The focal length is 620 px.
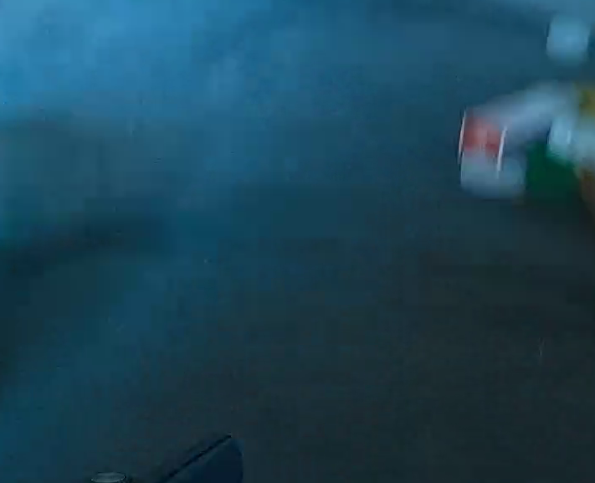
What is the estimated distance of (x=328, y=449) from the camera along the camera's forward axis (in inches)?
8.89

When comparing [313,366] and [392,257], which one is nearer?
[313,366]

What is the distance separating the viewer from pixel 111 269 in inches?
12.78

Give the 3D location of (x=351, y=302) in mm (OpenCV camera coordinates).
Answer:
(25, 28, 286)

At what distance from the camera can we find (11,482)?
0.225 metres

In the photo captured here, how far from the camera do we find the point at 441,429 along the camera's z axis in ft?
0.745

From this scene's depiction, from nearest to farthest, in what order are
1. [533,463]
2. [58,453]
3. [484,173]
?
1. [533,463]
2. [58,453]
3. [484,173]

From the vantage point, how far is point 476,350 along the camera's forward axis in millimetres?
256

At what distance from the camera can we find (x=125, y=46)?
61.8 centimetres

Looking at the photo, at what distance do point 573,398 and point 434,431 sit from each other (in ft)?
0.196

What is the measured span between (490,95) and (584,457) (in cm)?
32.4

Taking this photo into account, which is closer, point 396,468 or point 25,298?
point 396,468

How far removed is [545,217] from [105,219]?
0.255 meters

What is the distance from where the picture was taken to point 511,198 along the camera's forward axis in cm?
34.2

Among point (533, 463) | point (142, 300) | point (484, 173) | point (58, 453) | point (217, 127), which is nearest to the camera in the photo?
point (533, 463)

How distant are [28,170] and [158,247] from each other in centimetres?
17.1

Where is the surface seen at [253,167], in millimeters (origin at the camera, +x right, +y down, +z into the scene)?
(-28, -46, 394)

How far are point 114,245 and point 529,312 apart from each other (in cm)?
22.2

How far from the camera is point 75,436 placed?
0.789 feet

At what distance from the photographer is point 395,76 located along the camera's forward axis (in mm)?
496

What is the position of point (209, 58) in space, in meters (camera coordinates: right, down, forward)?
(-0.086, -0.168, 0.560)

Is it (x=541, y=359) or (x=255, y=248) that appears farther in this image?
(x=255, y=248)

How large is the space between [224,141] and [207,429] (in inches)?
9.38
